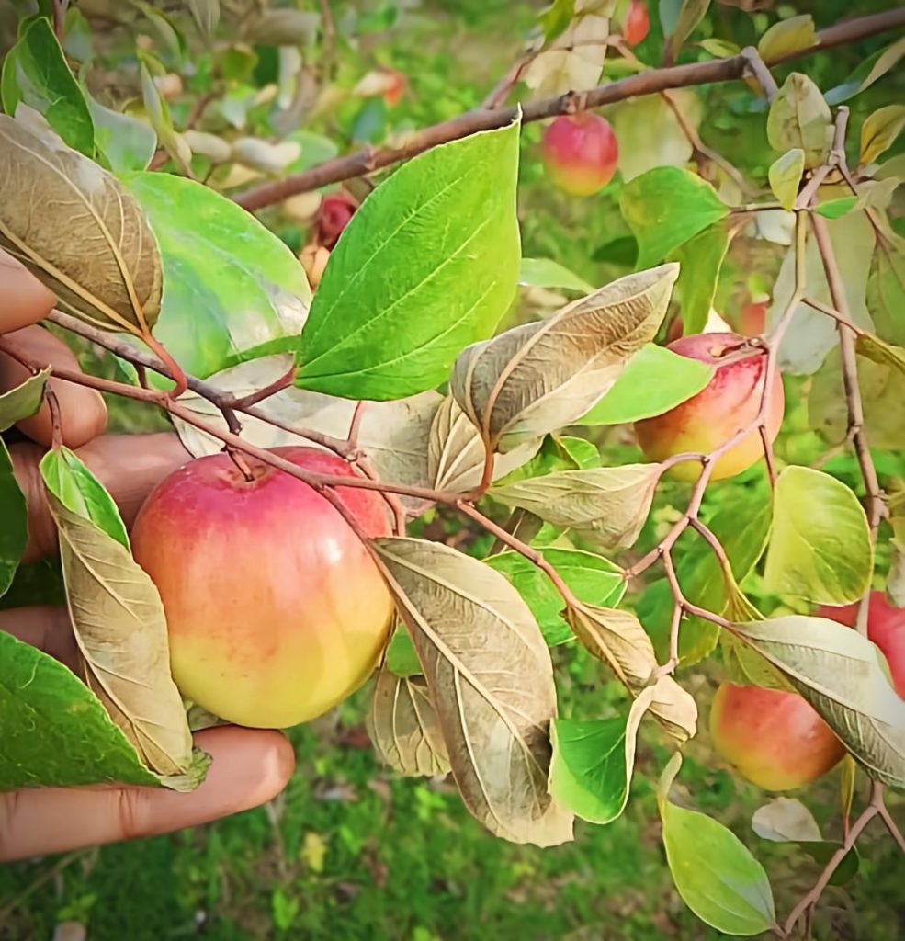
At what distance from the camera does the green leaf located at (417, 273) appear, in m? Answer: Depth: 0.255 metres.
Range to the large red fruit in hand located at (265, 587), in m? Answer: The large red fruit in hand located at (265, 587) sits about 0.275 metres away.
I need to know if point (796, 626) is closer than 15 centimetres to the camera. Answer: no
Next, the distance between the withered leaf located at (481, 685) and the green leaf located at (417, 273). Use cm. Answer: Approximately 7.0 centimetres.
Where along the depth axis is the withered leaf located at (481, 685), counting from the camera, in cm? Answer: It's 26.2 centimetres away.
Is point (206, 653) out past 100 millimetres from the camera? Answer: yes
